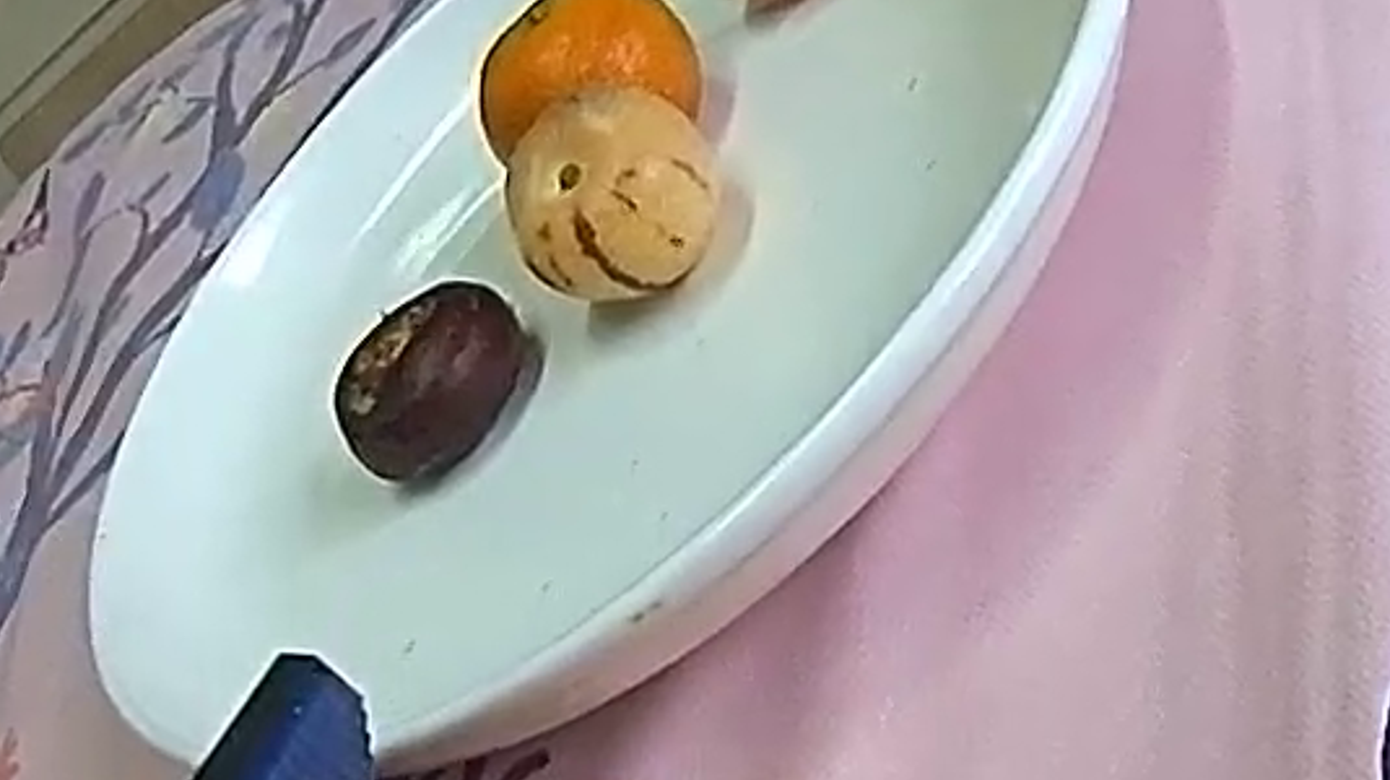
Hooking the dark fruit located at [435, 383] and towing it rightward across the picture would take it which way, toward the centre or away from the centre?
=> toward the centre
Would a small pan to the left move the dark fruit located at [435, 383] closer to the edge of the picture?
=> no
